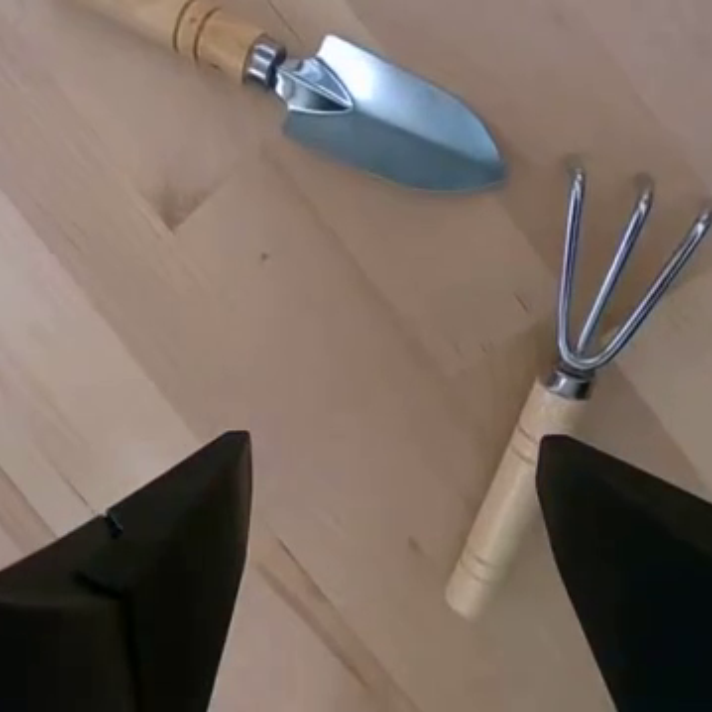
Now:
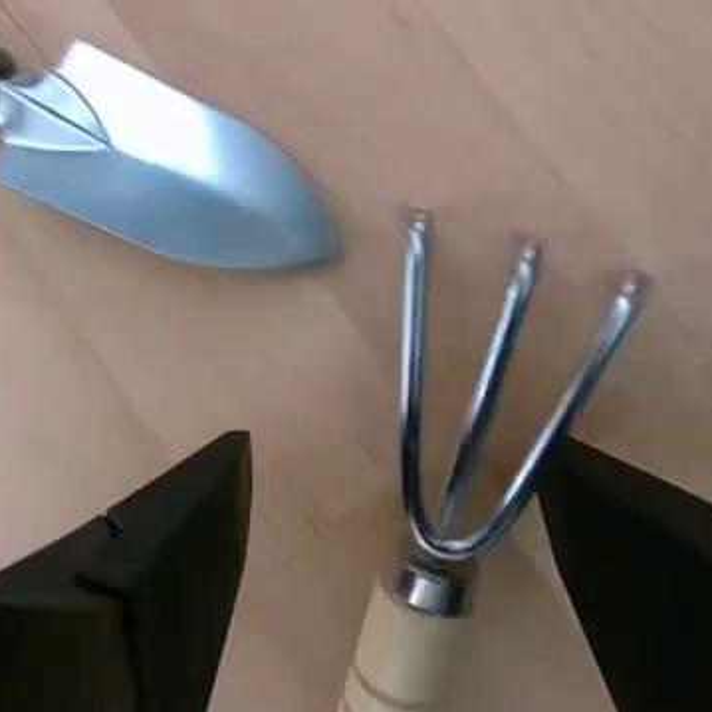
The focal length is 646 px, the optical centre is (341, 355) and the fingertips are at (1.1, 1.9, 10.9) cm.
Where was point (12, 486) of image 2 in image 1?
[289, 328]
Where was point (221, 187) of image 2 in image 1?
[431, 137]
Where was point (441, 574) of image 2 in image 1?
[575, 376]
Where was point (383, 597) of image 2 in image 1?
[540, 387]
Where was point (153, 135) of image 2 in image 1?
[384, 102]
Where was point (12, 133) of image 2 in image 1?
[290, 103]
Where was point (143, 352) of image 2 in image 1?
[375, 243]
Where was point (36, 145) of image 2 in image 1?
[306, 110]
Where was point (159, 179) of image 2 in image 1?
[389, 132]
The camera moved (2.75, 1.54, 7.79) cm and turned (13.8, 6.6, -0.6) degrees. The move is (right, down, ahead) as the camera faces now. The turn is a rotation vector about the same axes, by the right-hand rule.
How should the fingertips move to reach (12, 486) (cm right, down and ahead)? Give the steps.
Match in image 1: (289, 328)
Lens distortion: small
Corrected for the turn = (289, 328) rotated by (-13.8, -6.6, 0.6) degrees = (210, 485)
Parallax in x = 210 - 12 = 198 px
Pixels from centre = 210 - 341 = -131 px
Depth = (focal length * move right - pixels from centre * move ahead) / parallax = (646 * 2.75 - (-131) * 7.79) / 198 = (1776.5 - (-1020.49)) / 198 = 2796.99 / 198 = 14.1 cm
Right of the camera = (x - centre x) * depth / focal length = (12 - 341) * 14.1 / 646 = -7.2 cm
Down from the camera = (y - centre y) * depth / focal length = (486 - 355) * 14.1 / 646 = 2.9 cm
Offset = (right, down, depth) - fingertips = (-7.2, 2.9, 14.1) - (1.1, 1.9, 10.9) = (-8.3, 1.0, 3.2) cm
Would closing now pinch that exact spot? no
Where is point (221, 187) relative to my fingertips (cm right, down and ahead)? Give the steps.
Match in image 1: (431, 137)
Lens distortion: small
Corrected for the turn = (431, 137) rotated by (-13.8, -6.6, 0.6) degrees = (354, 302)
Parallax in x = 354 - 221 = 133 px
Pixels from centre = 354 - 341 = 13 px
Depth = (focal length * move right - pixels from centre * move ahead) / parallax = (646 * 2.75 - 13 * 7.79) / 133 = (1776.5 - 101.27) / 133 = 1675.23 / 133 = 12.6 cm
Right of the camera = (x - centre x) * depth / focal length = (221 - 341) * 12.6 / 646 = -2.3 cm
Down from the camera = (y - centre y) * depth / focal length = (187 - 355) * 12.6 / 646 = -3.3 cm
Offset = (right, down, depth) - fingertips = (-2.3, -3.3, 12.6) - (1.1, 1.9, 10.9) = (-3.4, -5.2, 1.7) cm
Would closing now pinch that exact spot? no
